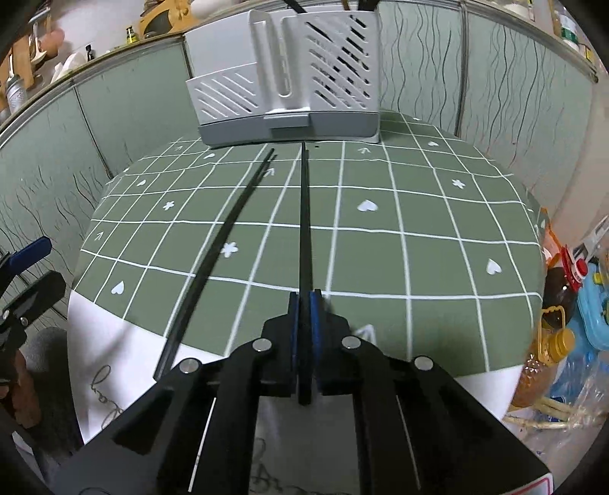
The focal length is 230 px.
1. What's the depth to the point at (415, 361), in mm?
66 millimetres.
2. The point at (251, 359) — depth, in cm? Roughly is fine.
7 centimetres.
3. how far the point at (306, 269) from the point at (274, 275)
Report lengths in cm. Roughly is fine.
2 centimetres.
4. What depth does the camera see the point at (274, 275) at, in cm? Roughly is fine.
14 centimetres.
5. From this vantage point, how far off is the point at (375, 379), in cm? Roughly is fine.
6 centimetres.
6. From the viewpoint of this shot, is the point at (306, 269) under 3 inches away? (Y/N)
N.
